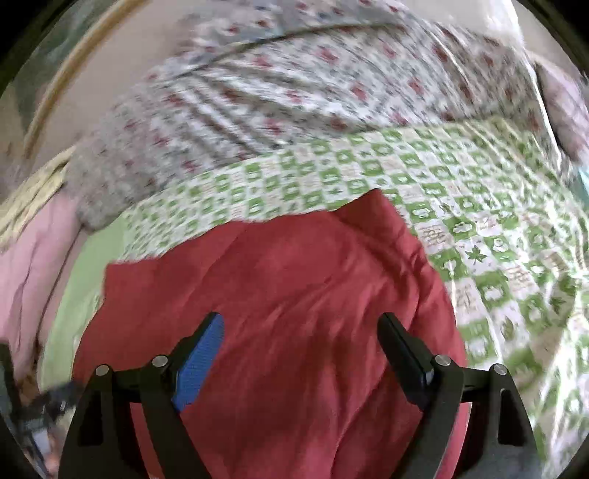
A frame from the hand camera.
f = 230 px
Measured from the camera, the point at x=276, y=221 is 204 millimetres away.
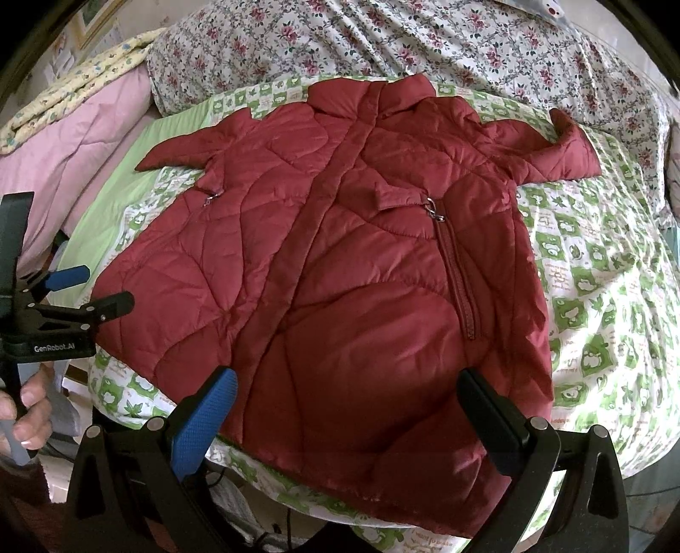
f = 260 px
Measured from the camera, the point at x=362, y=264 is 224 millimetres away.
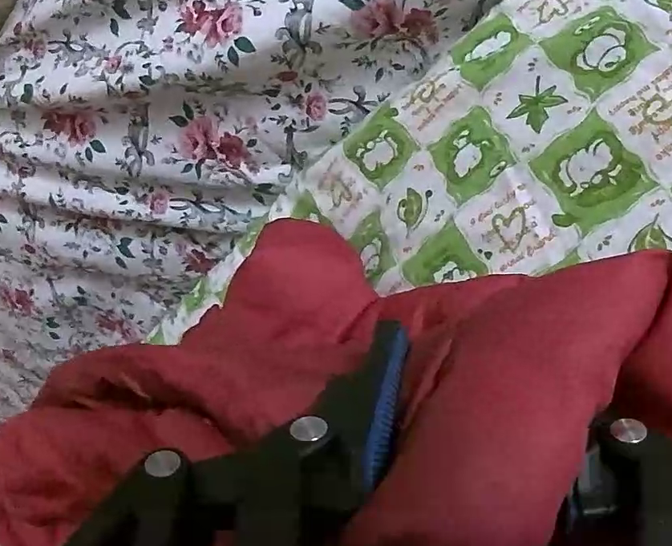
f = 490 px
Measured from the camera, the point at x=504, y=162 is 203 millimetres away.
